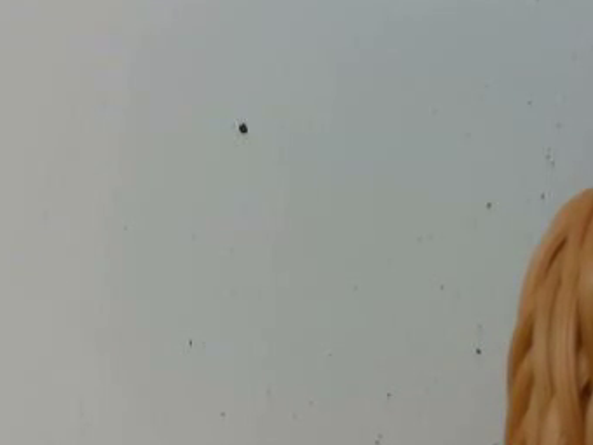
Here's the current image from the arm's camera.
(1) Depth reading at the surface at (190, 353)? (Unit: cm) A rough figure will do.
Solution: 24
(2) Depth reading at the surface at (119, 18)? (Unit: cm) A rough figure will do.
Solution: 24
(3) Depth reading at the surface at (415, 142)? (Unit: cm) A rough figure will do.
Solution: 27
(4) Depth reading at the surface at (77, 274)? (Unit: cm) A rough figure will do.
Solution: 23
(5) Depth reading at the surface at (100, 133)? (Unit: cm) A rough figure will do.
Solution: 24
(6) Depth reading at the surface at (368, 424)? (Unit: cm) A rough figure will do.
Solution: 25
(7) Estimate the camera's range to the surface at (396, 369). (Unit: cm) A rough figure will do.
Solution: 26
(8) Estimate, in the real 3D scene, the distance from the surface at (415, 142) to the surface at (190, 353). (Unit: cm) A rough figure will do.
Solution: 8
